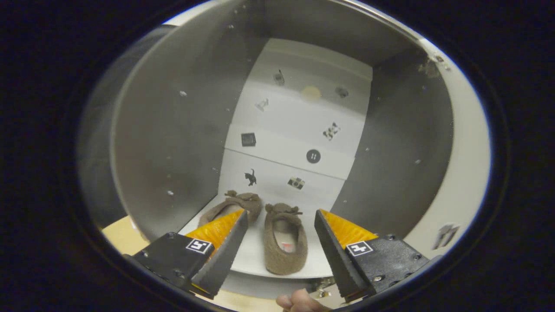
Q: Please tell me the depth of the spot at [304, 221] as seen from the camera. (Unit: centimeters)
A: Around 35.9 cm
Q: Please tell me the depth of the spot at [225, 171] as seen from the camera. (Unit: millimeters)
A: Around 360 mm
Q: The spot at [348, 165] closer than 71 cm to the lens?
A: Yes
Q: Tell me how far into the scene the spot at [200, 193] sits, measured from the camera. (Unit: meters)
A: Around 0.262 m
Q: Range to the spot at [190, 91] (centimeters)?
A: Around 14.0 cm
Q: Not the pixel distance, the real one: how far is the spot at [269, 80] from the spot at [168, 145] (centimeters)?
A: Around 30.5 cm
